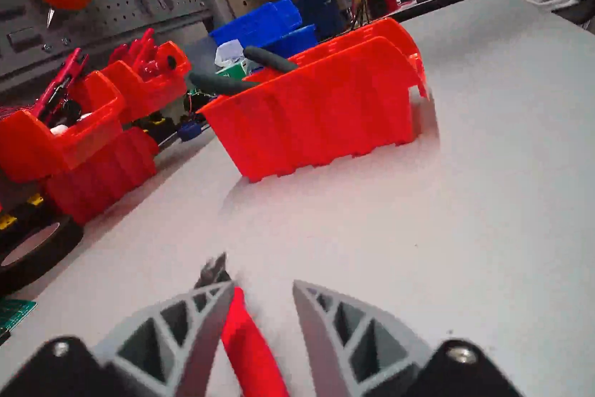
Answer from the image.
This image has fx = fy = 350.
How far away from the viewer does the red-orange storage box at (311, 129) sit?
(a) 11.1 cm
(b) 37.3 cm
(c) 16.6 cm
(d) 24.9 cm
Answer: (d)
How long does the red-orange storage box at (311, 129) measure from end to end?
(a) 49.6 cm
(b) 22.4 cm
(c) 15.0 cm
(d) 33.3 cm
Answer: (c)
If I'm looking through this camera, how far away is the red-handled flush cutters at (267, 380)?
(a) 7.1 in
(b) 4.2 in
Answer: (b)
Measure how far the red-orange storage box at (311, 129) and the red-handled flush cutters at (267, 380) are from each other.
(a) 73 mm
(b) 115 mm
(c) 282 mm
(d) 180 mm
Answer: (d)
